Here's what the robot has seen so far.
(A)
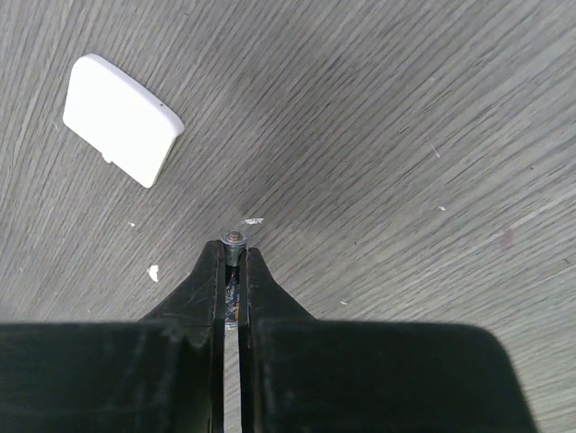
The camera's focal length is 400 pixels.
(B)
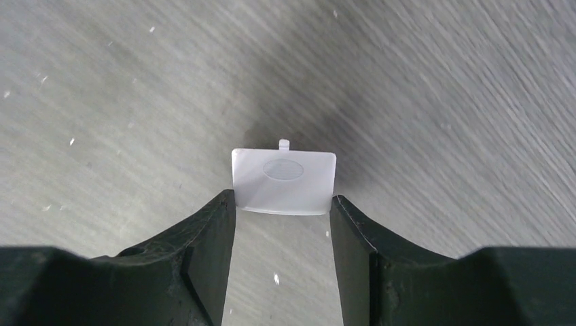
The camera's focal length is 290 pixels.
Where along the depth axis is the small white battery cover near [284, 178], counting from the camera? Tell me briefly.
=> Maybe 0.142 metres.
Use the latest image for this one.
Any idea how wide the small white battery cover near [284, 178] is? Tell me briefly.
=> Close to 0.049 metres.
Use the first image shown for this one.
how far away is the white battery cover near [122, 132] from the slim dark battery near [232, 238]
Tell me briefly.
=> Roughly 0.064 metres in a straight line.
